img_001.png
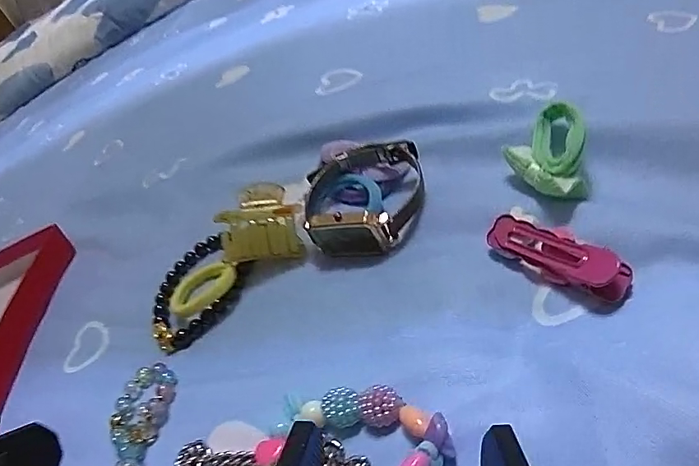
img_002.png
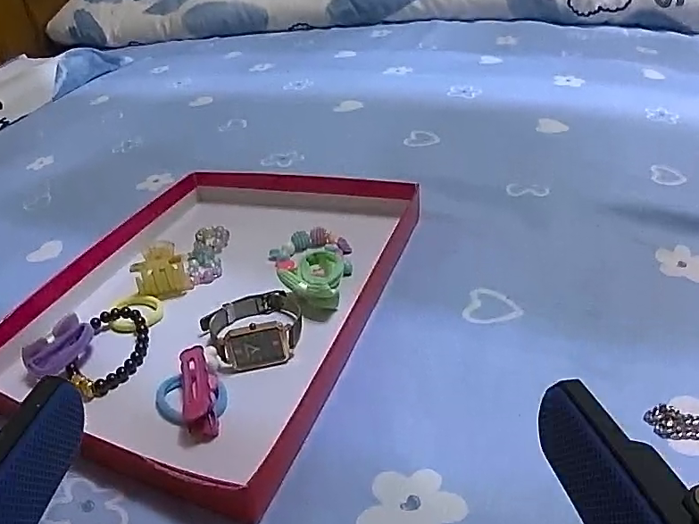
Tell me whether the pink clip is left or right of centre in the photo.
left
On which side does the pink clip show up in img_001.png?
right
